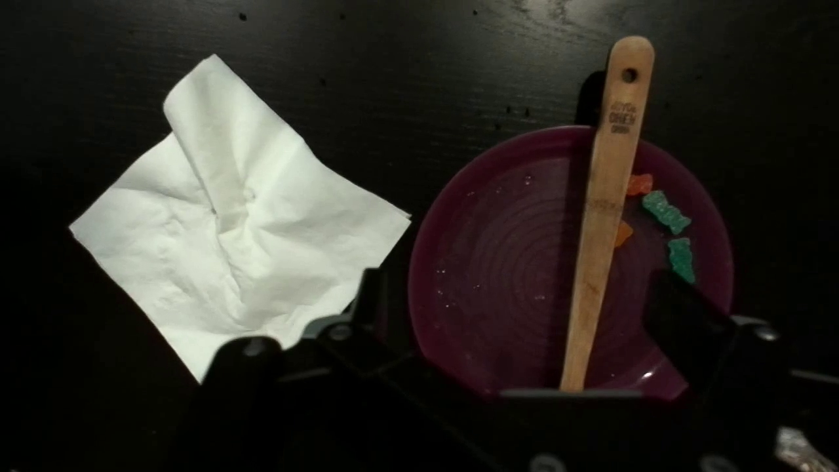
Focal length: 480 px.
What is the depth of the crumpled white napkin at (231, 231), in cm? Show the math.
True span ≈ 15.4 cm
Edge pixels: (155, 324), (305, 142)
Span in the image = √((305 - 155)² + (324 - 142)²) = 236 px
Depth = focal length × true span / span in the image = 480 × 15.4 / 236 = 31.3 cm
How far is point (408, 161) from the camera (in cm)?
29.3
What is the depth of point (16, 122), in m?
0.300
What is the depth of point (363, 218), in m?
0.283
